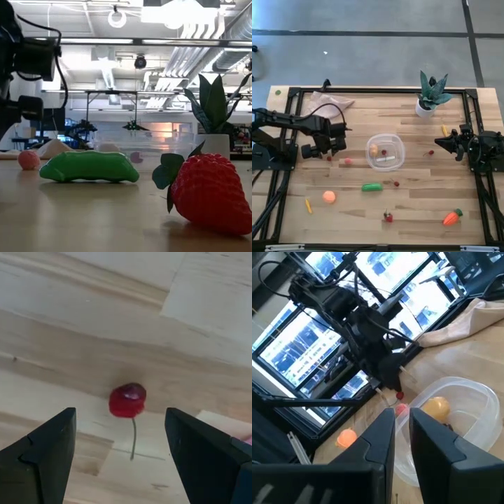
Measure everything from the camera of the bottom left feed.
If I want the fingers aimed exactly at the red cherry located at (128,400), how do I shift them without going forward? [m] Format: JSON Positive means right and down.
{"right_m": 0.002, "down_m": -0.006}

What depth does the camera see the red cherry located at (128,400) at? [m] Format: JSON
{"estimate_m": 0.117}

